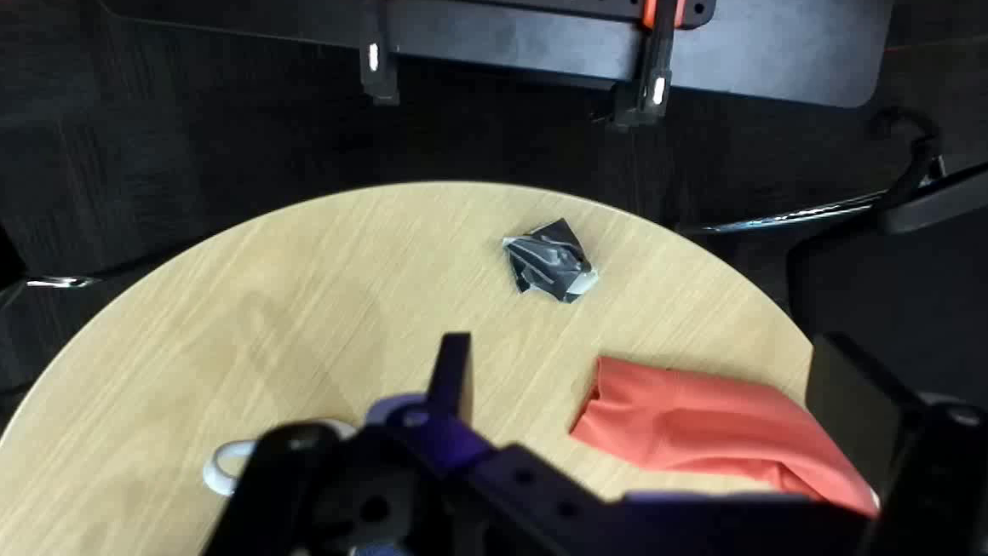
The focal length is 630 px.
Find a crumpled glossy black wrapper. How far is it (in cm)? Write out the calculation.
Location: (554, 262)
Opposite edges: (538, 228), (566, 302)
Apparent size = sqrt((566 - 538)^2 + (302 - 228)^2) = 79 px
Real size: about 7.0 cm
Depth = focal length * real size / apparent size = 630 * 7.0 / 79 = 55.8 cm
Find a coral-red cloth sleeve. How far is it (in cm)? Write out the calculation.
Location: (695, 421)
Opposite edges: (722, 475), (741, 380)
Apparent size = sqrt((741 - 722)^2 + (475 - 380)^2) = 97 px
Real size: about 9.3 cm
Depth = focal length * real size / apparent size = 630 * 9.3 / 97 = 60.4 cm
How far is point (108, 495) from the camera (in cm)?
56.4
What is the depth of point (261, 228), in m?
0.528
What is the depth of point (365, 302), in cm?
55.4
